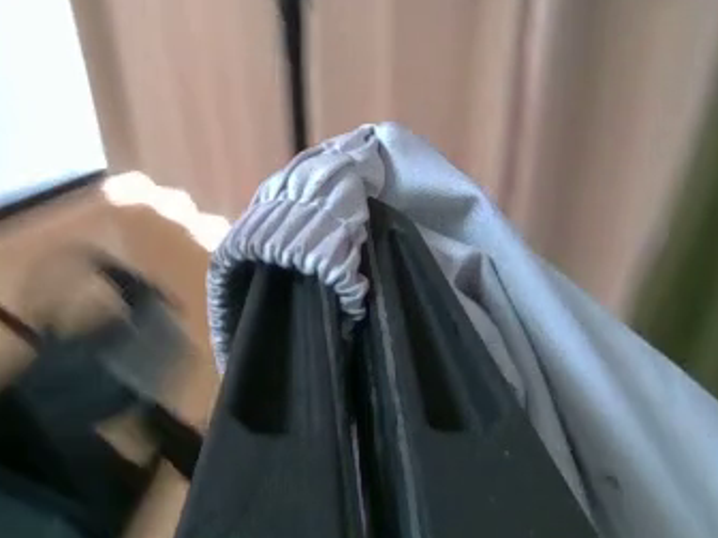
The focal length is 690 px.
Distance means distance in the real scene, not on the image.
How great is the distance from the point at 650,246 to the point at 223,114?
0.718m

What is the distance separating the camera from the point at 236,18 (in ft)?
3.350

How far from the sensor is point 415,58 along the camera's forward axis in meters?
0.856

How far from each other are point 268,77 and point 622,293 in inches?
23.22

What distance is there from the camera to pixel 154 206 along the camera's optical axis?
1551 mm

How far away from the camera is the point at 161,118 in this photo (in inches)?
51.77

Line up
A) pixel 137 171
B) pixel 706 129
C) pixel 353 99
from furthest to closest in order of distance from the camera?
pixel 137 171
pixel 353 99
pixel 706 129

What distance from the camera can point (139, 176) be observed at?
151.1 centimetres

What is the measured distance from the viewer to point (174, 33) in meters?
1.149

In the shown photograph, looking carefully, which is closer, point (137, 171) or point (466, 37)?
point (466, 37)

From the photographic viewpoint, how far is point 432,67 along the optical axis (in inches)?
33.32

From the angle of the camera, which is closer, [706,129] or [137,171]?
[706,129]

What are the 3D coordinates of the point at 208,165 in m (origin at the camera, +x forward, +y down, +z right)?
(1.298, -0.197, -0.287)

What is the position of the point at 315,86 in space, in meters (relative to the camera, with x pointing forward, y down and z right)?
(0.985, -0.261, -0.063)

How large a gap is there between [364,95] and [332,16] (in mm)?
115

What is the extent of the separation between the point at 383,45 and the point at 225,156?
18.39 inches

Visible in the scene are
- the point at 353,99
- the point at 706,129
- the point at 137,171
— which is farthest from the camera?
the point at 137,171

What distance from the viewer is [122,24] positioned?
123.1cm

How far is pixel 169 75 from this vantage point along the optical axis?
1.224 metres

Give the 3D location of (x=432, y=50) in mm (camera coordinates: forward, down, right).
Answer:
(832, -262, 88)

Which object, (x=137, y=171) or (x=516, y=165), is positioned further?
(x=137, y=171)

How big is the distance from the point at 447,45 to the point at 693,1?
0.866ft

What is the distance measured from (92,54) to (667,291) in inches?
44.81
